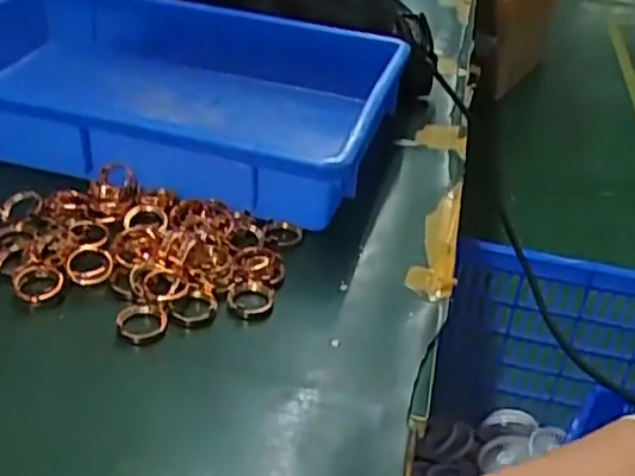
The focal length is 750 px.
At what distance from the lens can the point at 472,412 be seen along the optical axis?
1.241 m

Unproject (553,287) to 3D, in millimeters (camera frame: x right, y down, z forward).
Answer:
(347, 73, 1098)

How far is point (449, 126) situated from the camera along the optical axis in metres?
0.657

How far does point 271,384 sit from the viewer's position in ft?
1.308

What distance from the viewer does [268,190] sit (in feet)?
1.610

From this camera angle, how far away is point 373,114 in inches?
20.06

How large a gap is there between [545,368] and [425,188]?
28.16 inches

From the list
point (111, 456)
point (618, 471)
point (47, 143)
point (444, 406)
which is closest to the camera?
point (618, 471)

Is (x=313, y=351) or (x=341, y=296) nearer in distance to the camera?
(x=313, y=351)

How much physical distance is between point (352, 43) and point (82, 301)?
13.30 inches

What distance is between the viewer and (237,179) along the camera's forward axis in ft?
1.608

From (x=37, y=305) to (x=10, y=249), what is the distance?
4.8 cm

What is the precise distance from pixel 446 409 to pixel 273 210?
836mm

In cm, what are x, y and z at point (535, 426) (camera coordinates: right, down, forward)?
(35.8, 31.0, 122.5)

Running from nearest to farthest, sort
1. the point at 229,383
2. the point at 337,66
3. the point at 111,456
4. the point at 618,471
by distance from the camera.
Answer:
the point at 618,471, the point at 111,456, the point at 229,383, the point at 337,66

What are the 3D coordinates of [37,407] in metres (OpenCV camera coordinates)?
(-0.139, 0.084, 0.377)

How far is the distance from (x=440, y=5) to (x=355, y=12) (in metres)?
0.232

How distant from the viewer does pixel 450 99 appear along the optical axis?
2.137 feet

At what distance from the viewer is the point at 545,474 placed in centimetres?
28.4

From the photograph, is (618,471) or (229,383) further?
(229,383)

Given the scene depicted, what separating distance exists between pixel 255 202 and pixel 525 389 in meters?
0.851

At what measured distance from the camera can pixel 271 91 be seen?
667 millimetres

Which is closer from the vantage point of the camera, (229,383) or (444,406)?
(229,383)
